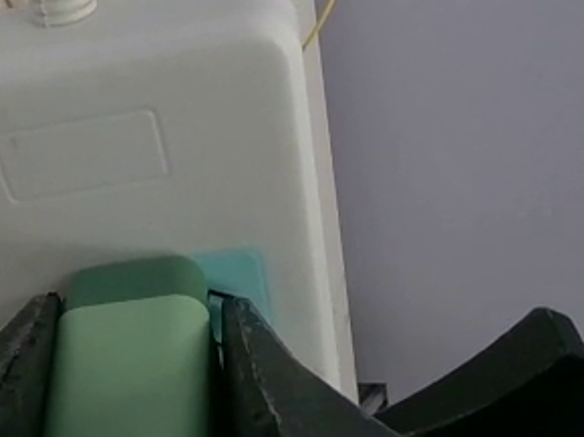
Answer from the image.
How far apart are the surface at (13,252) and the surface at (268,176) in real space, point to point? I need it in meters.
0.050
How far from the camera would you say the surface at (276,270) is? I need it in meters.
0.148
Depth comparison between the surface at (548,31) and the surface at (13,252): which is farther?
surface at (548,31)
